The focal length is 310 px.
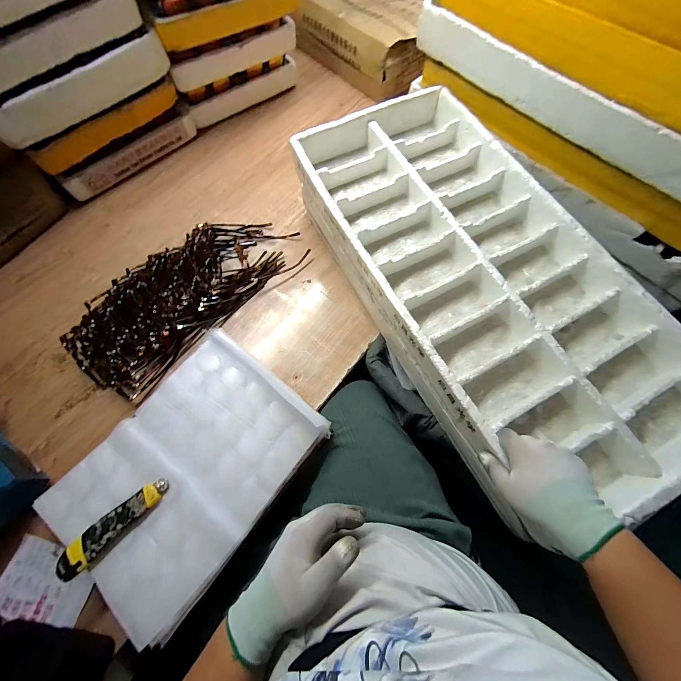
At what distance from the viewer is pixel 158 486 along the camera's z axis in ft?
1.559

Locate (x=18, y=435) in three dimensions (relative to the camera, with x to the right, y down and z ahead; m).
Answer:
(-0.584, 0.173, 0.567)

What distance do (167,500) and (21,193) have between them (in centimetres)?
73.0

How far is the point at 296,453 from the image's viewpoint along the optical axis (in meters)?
0.496

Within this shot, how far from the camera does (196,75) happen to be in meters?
0.813

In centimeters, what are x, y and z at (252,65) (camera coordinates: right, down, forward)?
(-24.6, -76.9, 88.1)

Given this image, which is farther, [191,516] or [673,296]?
[673,296]

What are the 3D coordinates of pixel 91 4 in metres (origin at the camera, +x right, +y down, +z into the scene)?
(-0.466, -0.629, 0.600)

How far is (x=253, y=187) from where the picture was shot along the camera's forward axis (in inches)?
32.44

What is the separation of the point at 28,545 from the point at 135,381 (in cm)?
28.9

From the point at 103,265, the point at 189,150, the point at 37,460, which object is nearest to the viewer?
the point at 37,460

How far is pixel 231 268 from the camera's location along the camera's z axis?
0.723 meters

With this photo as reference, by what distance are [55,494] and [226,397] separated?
0.277 metres

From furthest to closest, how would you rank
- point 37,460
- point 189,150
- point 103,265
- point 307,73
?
point 307,73 > point 189,150 > point 103,265 > point 37,460

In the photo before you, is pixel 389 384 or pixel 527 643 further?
pixel 389 384

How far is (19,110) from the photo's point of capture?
0.586 metres

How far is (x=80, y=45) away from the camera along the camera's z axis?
2.058ft

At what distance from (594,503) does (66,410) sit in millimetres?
837

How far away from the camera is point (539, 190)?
570 mm

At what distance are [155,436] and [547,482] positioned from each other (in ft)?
1.863

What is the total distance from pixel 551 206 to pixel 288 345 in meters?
0.563

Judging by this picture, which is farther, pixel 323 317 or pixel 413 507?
pixel 323 317

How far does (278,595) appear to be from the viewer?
0.967 ft
